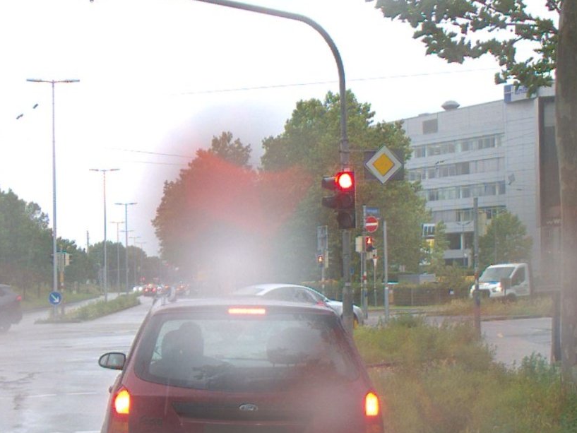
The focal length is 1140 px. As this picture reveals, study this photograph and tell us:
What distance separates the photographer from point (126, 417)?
6015 mm

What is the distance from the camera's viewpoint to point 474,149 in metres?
7.31

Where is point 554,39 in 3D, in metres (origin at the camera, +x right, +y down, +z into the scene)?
(1.64, -1.04, 7.29)

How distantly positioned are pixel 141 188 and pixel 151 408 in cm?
113

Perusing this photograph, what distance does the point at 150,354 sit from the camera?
5984 mm

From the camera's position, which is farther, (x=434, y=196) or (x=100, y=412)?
(x=434, y=196)

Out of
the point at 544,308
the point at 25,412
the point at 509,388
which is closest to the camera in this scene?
the point at 25,412

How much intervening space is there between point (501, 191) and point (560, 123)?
524 mm

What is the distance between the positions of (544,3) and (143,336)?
3207 mm

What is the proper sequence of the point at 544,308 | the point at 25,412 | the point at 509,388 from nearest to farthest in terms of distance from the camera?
the point at 25,412 < the point at 544,308 < the point at 509,388

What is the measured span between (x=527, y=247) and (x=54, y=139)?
4483cm

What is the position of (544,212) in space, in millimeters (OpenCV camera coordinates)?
(1575, -15, 7221)

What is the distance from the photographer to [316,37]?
1690cm

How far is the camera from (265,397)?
6.02 m

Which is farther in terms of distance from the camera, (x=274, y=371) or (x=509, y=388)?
(x=509, y=388)

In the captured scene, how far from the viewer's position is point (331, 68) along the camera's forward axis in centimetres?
1689

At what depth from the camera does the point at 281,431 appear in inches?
237

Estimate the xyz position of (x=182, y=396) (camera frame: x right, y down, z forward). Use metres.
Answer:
(-0.56, 0.91, 6.00)

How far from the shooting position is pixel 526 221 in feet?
23.9

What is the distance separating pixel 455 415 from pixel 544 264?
2797 millimetres

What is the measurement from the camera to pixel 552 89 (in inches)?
284

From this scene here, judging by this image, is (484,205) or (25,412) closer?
(25,412)

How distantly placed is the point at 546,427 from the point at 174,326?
5092 millimetres
